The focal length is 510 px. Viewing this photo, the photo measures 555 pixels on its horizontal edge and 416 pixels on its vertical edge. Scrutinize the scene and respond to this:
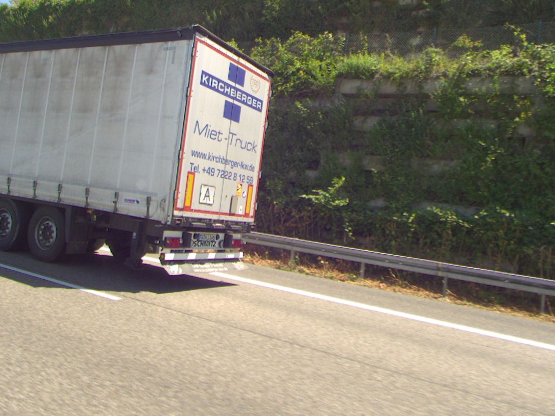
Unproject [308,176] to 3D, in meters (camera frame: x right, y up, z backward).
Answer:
(1.03, 1.04, -17.32)

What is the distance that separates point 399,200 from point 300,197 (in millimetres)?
3005

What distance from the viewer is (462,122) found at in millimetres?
15609

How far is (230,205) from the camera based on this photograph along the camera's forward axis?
7677mm

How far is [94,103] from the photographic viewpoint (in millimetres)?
8709

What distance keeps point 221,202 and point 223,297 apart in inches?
68.0

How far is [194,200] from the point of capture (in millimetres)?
7550

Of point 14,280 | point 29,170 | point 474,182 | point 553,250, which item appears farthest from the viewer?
point 474,182

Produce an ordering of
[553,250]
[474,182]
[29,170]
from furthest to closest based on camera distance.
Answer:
1. [474,182]
2. [553,250]
3. [29,170]

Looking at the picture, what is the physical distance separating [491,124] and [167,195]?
36.2 ft

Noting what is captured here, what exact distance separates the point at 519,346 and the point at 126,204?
636 cm

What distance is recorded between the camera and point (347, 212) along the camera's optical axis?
1610 cm

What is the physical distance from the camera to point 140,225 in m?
8.57

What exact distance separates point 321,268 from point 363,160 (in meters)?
3.66

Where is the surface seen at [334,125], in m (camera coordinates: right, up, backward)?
(1.89, 2.67, -17.27)

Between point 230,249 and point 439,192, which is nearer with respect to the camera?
point 230,249

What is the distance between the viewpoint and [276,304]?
8.45m

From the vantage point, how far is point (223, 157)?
24.2ft

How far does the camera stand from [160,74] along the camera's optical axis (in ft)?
26.4

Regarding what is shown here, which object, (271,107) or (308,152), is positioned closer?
(271,107)

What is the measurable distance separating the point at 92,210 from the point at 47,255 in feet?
4.97

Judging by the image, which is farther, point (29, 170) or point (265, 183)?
point (29, 170)

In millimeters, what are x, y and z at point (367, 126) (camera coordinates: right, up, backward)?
(2893, 2541, -16894)
